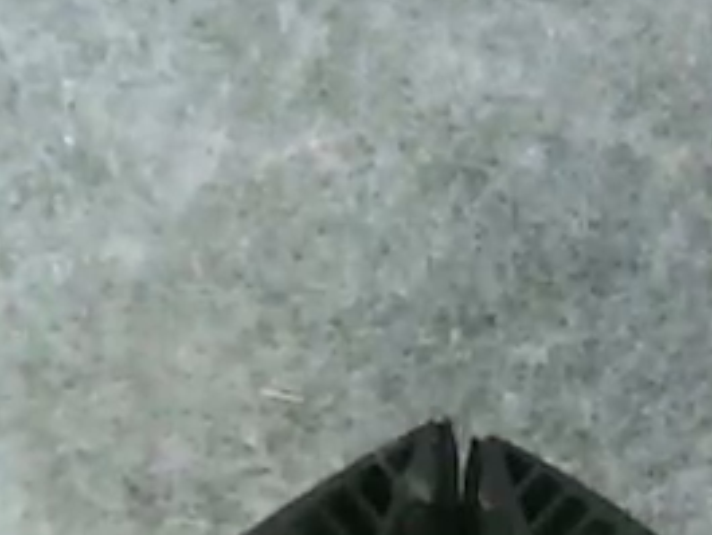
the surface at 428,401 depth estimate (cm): 14
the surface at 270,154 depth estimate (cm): 14
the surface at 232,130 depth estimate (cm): 14
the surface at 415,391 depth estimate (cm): 14
